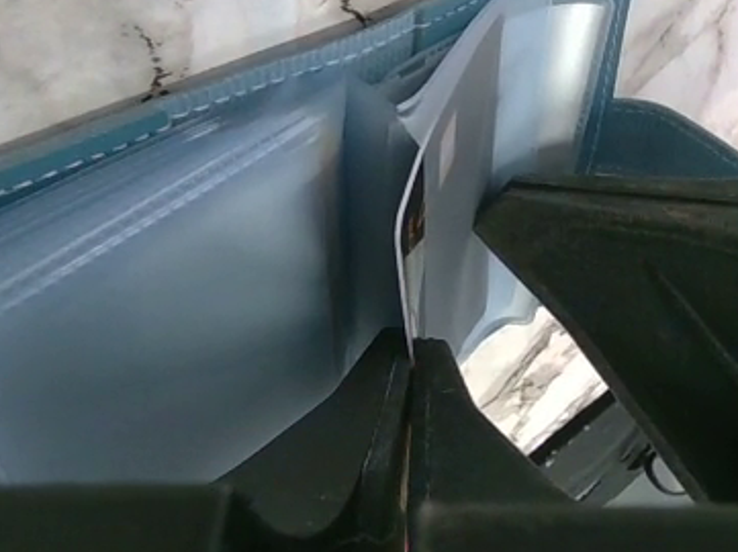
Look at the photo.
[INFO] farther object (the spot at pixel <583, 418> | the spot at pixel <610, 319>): The spot at pixel <583, 418>.
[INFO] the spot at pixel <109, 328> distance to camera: 0.10 meters.
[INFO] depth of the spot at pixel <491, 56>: 0.14 meters.
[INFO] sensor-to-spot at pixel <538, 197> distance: 0.16 meters.
